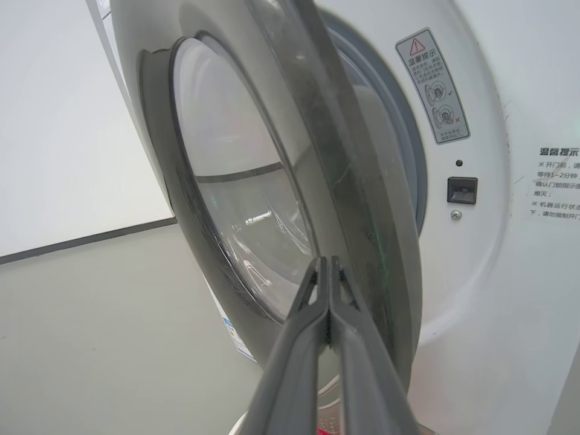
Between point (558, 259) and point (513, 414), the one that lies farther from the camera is point (513, 414).
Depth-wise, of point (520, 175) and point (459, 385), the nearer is point (520, 175).
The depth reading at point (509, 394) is 267 millimetres.
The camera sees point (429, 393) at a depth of 346 millimetres.
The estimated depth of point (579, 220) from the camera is 177 millimetres.
